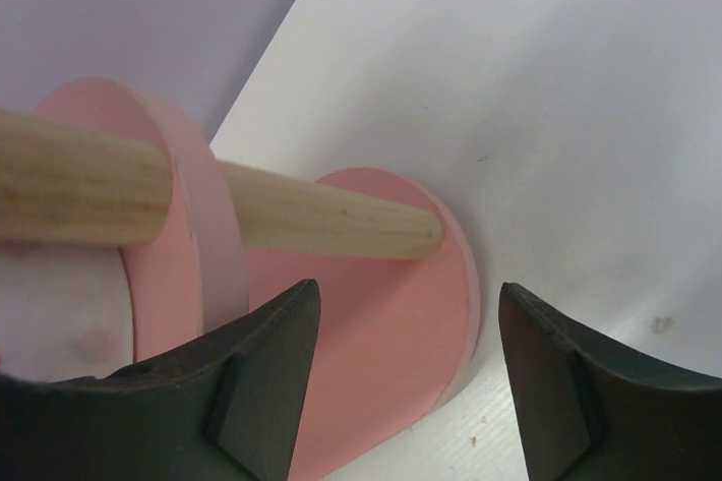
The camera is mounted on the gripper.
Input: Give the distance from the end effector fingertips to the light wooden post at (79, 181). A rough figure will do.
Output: 10 cm.
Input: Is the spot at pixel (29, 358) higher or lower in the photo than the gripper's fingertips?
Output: Lower.
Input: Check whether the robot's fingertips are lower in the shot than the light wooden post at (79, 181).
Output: Yes.
